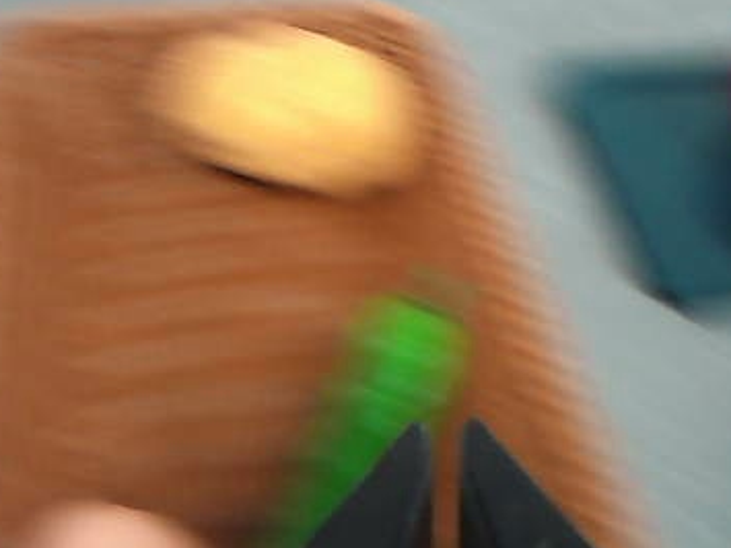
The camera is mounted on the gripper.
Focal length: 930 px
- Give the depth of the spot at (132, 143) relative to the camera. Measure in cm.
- 42.8 cm
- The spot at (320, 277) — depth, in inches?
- 15.4 in
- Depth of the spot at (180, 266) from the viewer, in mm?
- 393 mm
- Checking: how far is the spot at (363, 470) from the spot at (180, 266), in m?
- 0.134 m
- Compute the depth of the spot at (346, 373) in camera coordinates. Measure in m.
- 0.362 m
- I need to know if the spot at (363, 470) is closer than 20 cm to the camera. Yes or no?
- no
